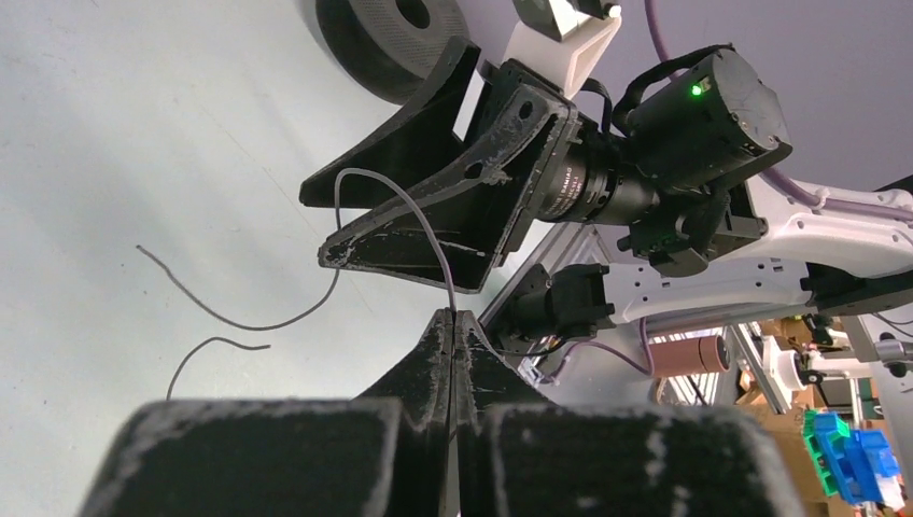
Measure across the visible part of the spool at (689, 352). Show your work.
Real size ~ 6.3 cm
Endpoints: (688, 338), (691, 374)
Size in the image = sqrt((691 - 688)**2 + (374 - 338)**2) = 36 px
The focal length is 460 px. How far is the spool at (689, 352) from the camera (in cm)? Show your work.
Depth = focal length * real size / size in the image = 460 * 6.3 / 36 = 80.5 cm
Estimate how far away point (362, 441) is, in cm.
3.2
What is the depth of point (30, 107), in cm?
34.2
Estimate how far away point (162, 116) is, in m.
0.403
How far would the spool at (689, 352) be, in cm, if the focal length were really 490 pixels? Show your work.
Depth = focal length * real size / size in the image = 490 * 6.3 / 36 = 85.8 cm
